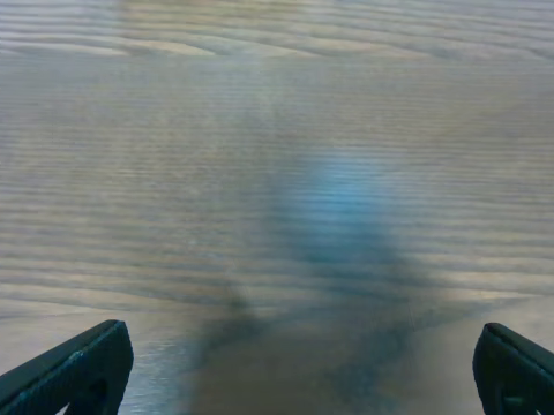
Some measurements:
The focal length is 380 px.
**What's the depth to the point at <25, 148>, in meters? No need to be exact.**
I'd estimate 0.23 meters.

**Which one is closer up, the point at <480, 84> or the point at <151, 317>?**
The nearer one is the point at <151, 317>.

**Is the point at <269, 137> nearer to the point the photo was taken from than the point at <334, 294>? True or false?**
false

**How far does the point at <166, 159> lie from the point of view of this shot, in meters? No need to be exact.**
Maybe 0.22 meters.

